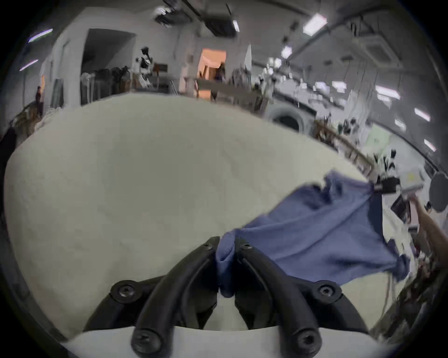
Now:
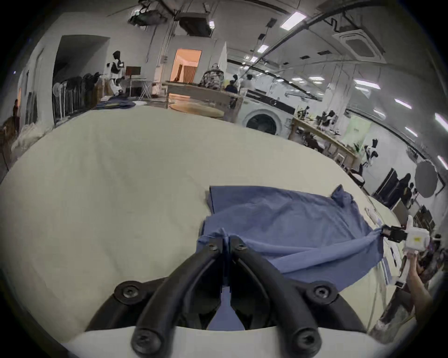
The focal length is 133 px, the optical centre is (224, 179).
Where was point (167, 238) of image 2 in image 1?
[220, 163]
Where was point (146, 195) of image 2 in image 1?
[202, 141]
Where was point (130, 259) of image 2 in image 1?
[191, 170]
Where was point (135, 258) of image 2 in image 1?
[195, 170]
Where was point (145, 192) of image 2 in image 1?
[201, 140]
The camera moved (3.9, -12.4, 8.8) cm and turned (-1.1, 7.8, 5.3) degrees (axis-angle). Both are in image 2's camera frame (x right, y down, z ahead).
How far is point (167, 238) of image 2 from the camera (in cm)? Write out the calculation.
Match in image 1: (220, 163)
Lens distortion: too large to triangulate
Depth by eye ≈ 17.8 cm
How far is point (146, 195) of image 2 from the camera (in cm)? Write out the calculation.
Match in image 1: (202, 141)
Lens distortion: too large to triangulate
Depth by eye ≈ 22.2 cm
